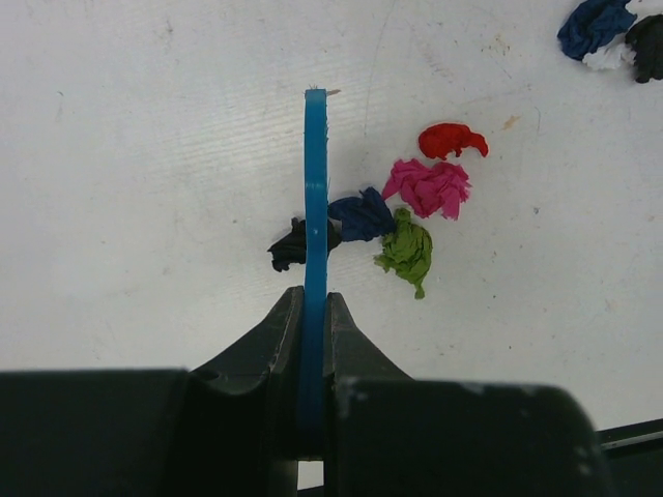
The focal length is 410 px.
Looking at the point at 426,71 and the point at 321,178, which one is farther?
the point at 426,71

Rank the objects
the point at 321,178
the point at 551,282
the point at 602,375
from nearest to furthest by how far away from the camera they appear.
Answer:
the point at 321,178 → the point at 551,282 → the point at 602,375

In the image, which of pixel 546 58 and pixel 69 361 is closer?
pixel 546 58

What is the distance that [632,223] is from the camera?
325mm

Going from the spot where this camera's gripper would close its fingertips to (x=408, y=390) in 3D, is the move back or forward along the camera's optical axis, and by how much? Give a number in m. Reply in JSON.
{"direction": "back", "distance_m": 0.116}

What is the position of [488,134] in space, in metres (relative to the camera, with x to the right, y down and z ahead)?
(0.121, -0.091, 0.308)

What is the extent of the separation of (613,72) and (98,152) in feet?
1.29

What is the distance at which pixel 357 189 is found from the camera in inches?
12.58

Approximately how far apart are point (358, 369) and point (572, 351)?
353 millimetres

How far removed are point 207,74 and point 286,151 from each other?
8.0 centimetres

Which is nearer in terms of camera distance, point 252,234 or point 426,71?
point 426,71

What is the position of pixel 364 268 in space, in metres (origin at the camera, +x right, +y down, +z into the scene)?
(0.029, 0.013, 0.336)

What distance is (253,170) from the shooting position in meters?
0.32

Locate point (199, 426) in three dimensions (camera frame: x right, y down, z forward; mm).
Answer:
(-12, 16, 36)

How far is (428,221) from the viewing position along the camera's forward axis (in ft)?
1.07

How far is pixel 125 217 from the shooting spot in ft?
1.07

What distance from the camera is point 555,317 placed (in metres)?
0.35

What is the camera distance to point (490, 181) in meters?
0.32

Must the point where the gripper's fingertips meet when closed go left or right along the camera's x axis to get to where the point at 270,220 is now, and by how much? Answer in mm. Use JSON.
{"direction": "left", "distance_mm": 42}

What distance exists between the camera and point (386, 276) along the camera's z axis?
338 millimetres

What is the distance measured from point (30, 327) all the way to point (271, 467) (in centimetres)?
37.9

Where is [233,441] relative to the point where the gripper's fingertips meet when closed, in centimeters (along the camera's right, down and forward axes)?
(-0.6, 0.5, -10.1)

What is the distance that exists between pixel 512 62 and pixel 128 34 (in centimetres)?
28.0

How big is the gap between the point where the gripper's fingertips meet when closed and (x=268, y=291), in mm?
198

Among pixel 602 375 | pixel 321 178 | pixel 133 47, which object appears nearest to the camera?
pixel 321 178

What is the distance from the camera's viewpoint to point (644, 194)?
319 mm

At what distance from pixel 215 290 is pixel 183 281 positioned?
2.8 cm
